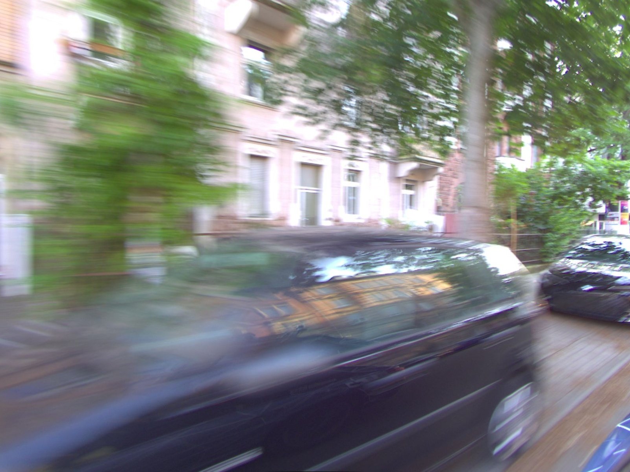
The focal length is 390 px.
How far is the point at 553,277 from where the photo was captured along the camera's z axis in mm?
6717

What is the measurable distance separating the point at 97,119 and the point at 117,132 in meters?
0.76

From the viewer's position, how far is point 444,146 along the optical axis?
8808 millimetres

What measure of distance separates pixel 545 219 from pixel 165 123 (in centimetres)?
1440

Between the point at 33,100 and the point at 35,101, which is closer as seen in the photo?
the point at 35,101

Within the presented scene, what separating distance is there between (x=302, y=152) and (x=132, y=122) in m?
9.28

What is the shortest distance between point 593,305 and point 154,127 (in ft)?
22.7

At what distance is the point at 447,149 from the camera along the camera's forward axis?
8.83 meters

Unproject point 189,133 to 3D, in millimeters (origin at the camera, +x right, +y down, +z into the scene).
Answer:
(-1470, -1161, 4584)

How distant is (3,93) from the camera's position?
9.76ft

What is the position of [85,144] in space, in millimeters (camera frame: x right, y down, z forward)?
(-2454, -941, 4171)

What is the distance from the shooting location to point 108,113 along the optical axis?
158 inches

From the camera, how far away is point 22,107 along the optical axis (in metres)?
3.16

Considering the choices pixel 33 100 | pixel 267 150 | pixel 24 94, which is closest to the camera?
pixel 24 94

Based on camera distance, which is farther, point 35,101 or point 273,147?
point 273,147

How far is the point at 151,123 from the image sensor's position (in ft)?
14.7

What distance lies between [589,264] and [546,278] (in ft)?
2.28

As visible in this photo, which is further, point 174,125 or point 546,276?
point 546,276

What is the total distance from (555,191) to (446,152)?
9.21m

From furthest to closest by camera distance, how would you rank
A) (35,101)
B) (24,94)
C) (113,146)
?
1. (113,146)
2. (35,101)
3. (24,94)

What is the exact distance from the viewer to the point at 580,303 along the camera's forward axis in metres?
6.35

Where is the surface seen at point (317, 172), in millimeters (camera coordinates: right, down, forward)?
(73, -2310, 14655)

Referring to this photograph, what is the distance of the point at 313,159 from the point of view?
14.0 m
